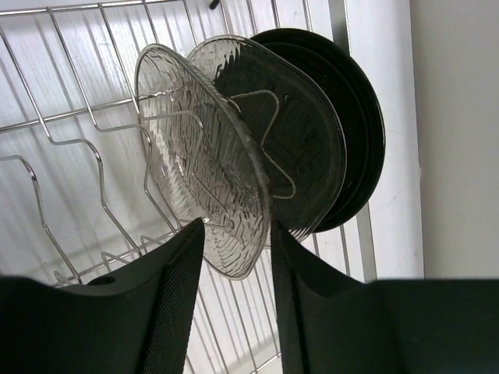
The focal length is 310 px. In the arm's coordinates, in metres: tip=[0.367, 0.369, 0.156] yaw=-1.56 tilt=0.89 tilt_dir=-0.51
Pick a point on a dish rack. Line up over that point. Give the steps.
Dish rack: at (70, 125)
Where the gripper would land: (160, 191)
Gap right in the picture ≈ -0.063 m
Gap up in the picture ≈ 0.053 m
Picture right, in the arm's axes = (cos(yaw), sin(yaw)) = (cos(-1.56), sin(-1.56)) = (0.011, -1.000)
Picture up, in the arm's axes = (-sin(yaw), cos(yaw)) = (1.000, 0.011)
Move = gap right × picture right + gap up × picture up = -0.063 × (0.011, -1.000) + 0.053 × (1.000, 0.011) = (0.052, 0.064) m
New position = tip + move = (0.367, 0.369) + (0.052, 0.064) = (0.419, 0.433) m
Length of the move = √(0.052² + 0.064²) = 0.082 m
Lined up already (within 0.02 m)? 0.082 ≥ 0.02, so no
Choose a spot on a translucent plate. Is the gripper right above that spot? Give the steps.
Translucent plate: at (290, 116)
Where the gripper would land: (160, 191)
Gap right in the picture ≈ 0.059 m
Gap up in the picture ≈ 0.057 m
Picture right, in the arm's axes = (cos(yaw), sin(yaw)) = (cos(-1.56), sin(-1.56)) = (0.011, -1.000)
Picture up, in the arm's axes = (-sin(yaw), cos(yaw)) = (1.000, 0.011)
Move = gap right × picture right + gap up × picture up = 0.059 × (0.011, -1.000) + 0.057 × (1.000, 0.011) = (0.058, -0.058) m
New position = tip + move = (0.367, 0.369) + (0.058, -0.058) = (0.425, 0.311) m
Length of the move = √(0.058² + (-0.058)²) = 0.082 m
Lined up (within 0.02 m)? 0.082 ≥ 0.02, so no
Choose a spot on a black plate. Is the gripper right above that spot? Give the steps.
Black plate: at (309, 51)
Where the gripper would land: (160, 191)
Gap right in the picture ≈ 0.063 m
Gap up in the picture ≈ 0.096 m
Picture right, in the arm's axes = (cos(yaw), sin(yaw)) = (cos(-1.56), sin(-1.56)) = (0.011, -1.000)
Picture up, in the arm's axes = (-sin(yaw), cos(yaw)) = (1.000, 0.011)
Move = gap right × picture right + gap up × picture up = 0.063 × (0.011, -1.000) + 0.096 × (1.000, 0.011) = (0.097, -0.062) m
New position = tip + move = (0.367, 0.369) + (0.097, -0.062) = (0.464, 0.307) m
Length of the move = √(0.097² + (-0.062)²) = 0.115 m
Lined up (within 0.02 m)? 0.115 ≥ 0.02, so no
